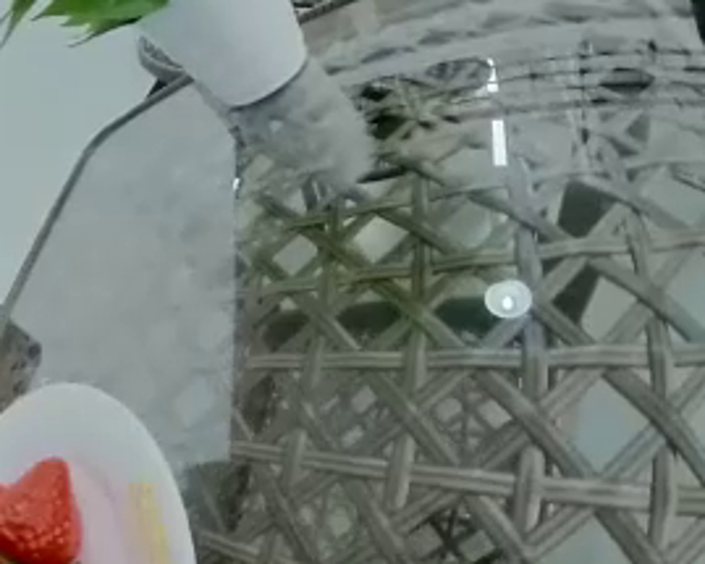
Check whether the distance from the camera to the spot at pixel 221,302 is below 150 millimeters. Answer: No.
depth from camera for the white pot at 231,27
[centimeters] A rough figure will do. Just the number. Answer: 25
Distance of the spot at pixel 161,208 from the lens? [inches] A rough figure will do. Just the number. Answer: 12
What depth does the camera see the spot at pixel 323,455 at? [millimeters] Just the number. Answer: 145
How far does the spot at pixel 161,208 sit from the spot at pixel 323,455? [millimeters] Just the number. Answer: 238
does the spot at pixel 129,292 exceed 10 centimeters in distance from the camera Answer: Yes.
